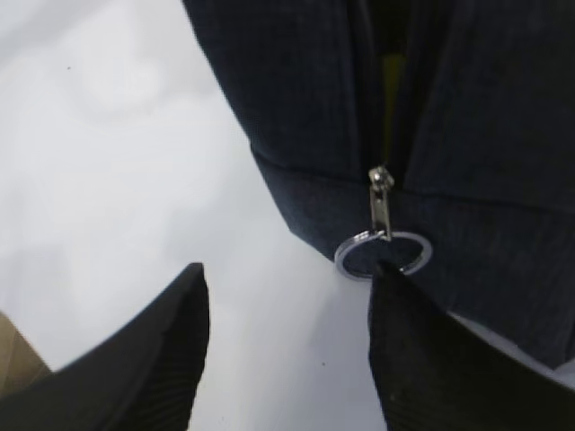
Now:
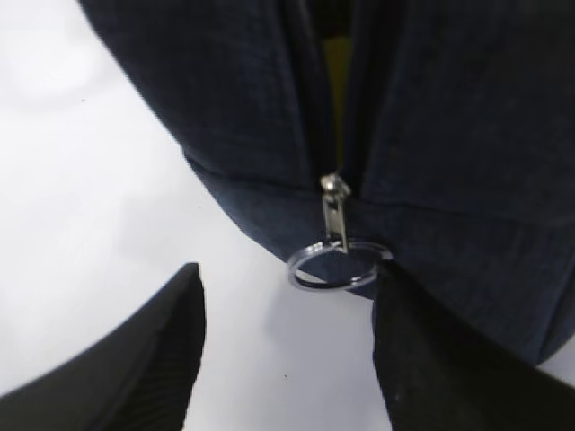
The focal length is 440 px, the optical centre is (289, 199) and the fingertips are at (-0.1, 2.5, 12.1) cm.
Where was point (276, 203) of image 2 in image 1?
[328, 194]
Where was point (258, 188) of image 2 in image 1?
[313, 179]
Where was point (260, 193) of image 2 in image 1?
[315, 184]
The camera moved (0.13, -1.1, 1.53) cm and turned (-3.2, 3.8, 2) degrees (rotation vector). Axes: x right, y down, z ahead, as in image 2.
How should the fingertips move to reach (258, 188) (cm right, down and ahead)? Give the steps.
Match in image 1: (313, 179)
Lens distortion: small
Without the rotation = (313, 179) rotated by (3.2, -3.8, -2) degrees = (283, 154)
Parallax in y = 154 - 188 = -34 px
Pixels from centre = 154 - 199 = -45 px
Depth = (focal length * move down - pixels from centre * move ahead) / parallax = (440 * (-1.1) - (-45) * 1.53) / (-34) = (-484 - (-68.85)) / (-34) = -415.15 / (-34) = 12.2 cm
Right of the camera = (x - centre x) * depth / focal length = (258 - 289) * 12.2 / 440 = -0.9 cm
Down from the camera = (y - centre y) * depth / focal length = (188 - 199) * 12.2 / 440 = -0.3 cm
Offset = (right, down, depth) - fingertips = (-0.9, -0.3, 12.2) - (-0.1, 2.5, 12.1) = (-0.8, -2.8, 0.1) cm
Is that point where the fingertips would close? no
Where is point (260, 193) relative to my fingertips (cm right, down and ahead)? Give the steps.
Match in image 1: (315, 184)
Lens distortion: small
Without the rotation = (315, 184) rotated by (3.2, -3.8, -2) degrees = (285, 159)
Parallax in y = 159 - 193 = -34 px
Pixels from centre = 159 - 199 = -40 px
Depth = (focal length * move down - pixels from centre * move ahead) / parallax = (440 * (-1.1) - (-40) * 1.53) / (-34) = (-484 - (-61.2)) / (-34) = -422.8 / (-34) = 12.4 cm
Right of the camera = (x - centre x) * depth / focal length = (260 - 289) * 12.4 / 440 = -0.8 cm
Down from the camera = (y - centre y) * depth / focal length = (193 - 199) * 12.4 / 440 = -0.2 cm
Offset = (right, down, depth) - fingertips = (-0.8, -0.2, 12.4) - (-0.1, 2.5, 12.1) = (-0.7, -2.7, 0.3) cm
Is that point where the fingertips would close? no
